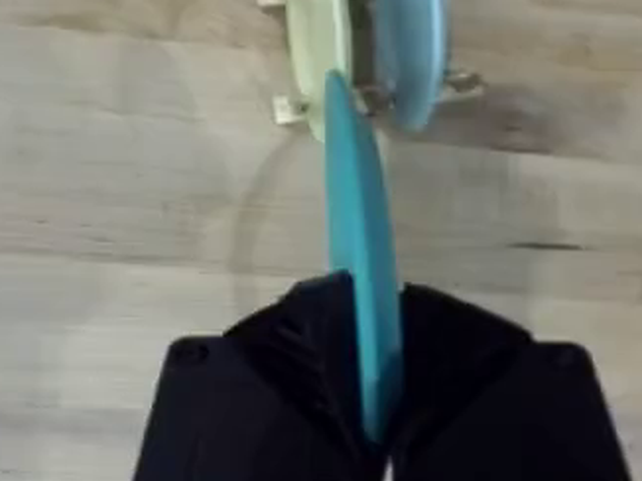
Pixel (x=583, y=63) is 0 mm above the tabletop.
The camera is 451 mm above the tabletop.
